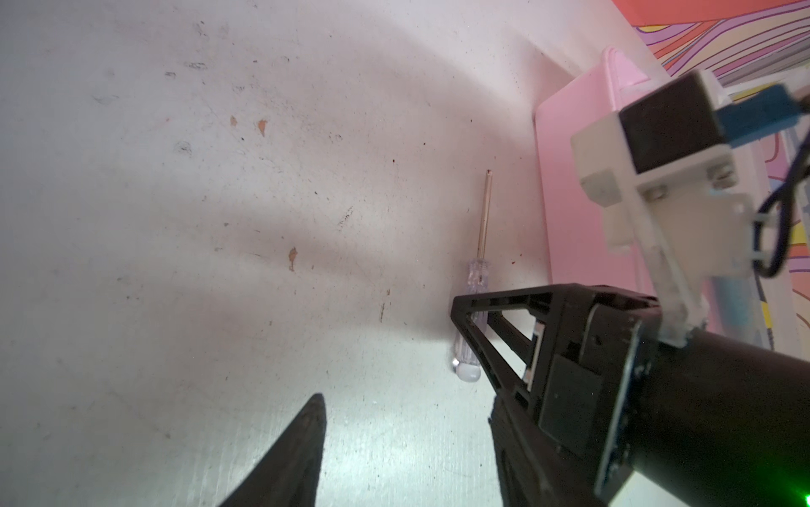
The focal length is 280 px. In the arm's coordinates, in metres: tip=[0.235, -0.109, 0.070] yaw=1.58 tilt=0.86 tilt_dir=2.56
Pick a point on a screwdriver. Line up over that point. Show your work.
Screwdriver: pixel (465, 361)
Where the gripper would land: (339, 378)
Error right in the image ≈ 0.080 m
Error up in the image ≈ 0.002 m
Image right, in the arm's axes = (cos(yaw), sin(yaw)) = (cos(1.58), sin(1.58)) = (-0.009, 1.000)
Image up, in the arm's axes = (-sin(yaw), cos(yaw)) = (-1.000, -0.009)
Move = error right × image right + error up × image up = 0.080 × (-0.009, 1.000) + 0.002 × (-1.000, -0.009) = (-0.003, 0.080) m
Goal = tip + move = (0.235, -0.109) + (-0.003, 0.080) = (0.232, -0.029) m
Distance to move = √((-0.003)² + 0.080²) = 0.080 m
Lined up to begin with (within 0.02 m)? 0.080 ≥ 0.02, so no
